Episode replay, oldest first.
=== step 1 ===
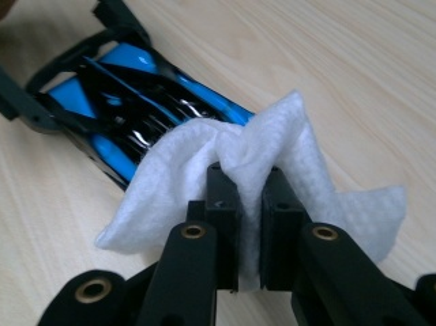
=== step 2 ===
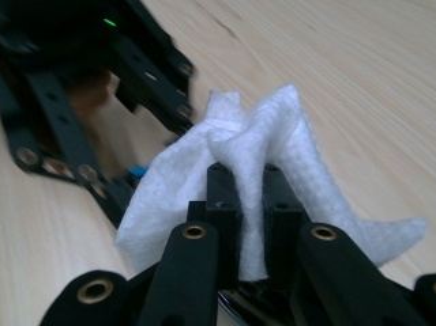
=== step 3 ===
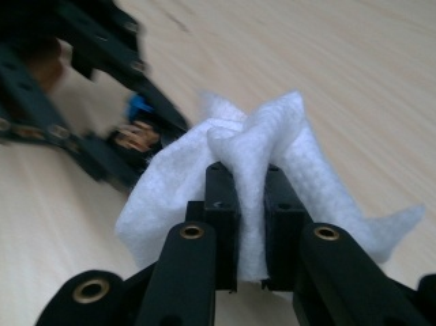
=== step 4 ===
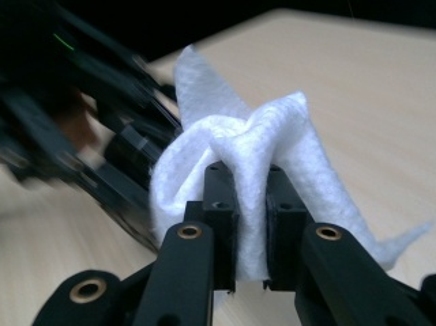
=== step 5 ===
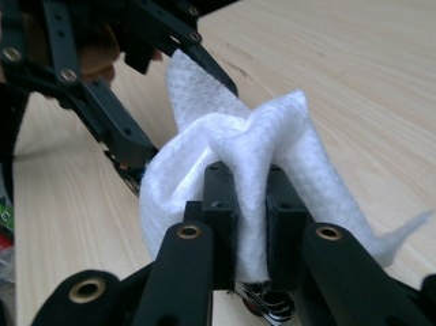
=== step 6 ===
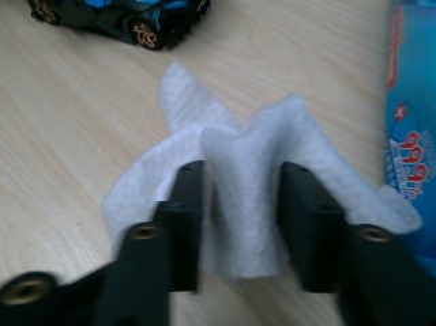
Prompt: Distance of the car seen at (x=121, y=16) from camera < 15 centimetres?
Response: no

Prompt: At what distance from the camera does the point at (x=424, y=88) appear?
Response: 10.7 centimetres

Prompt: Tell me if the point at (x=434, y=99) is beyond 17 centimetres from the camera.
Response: no

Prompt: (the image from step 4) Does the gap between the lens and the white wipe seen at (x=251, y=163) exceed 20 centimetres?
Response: no

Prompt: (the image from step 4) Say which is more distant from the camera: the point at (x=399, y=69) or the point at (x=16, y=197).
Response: the point at (x=399, y=69)

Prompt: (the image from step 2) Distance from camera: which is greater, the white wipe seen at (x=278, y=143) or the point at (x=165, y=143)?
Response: the point at (x=165, y=143)

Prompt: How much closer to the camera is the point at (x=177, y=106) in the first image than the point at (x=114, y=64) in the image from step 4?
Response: 2.4 centimetres

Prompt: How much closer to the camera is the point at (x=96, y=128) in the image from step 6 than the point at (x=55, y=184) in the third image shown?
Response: 2.7 centimetres

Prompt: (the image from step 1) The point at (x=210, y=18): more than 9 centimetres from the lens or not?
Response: yes

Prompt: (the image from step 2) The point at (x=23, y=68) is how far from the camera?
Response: 11.5 centimetres

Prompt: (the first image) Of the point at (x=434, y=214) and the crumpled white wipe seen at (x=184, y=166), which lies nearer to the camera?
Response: the crumpled white wipe seen at (x=184, y=166)

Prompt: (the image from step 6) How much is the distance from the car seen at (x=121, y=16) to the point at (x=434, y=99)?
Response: 17.1 centimetres

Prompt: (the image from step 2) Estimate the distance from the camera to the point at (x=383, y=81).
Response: 26.6 centimetres

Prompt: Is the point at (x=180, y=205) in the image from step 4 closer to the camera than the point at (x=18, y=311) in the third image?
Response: yes

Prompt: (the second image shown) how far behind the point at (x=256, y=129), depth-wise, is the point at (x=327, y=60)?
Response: 18.8 centimetres

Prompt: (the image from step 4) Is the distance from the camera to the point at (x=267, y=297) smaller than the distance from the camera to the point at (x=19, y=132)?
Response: no

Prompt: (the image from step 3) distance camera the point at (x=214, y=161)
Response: 10.4 centimetres

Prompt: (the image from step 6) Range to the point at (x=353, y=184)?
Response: 9.7 centimetres

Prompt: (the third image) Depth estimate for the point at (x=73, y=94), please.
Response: 24.2 centimetres

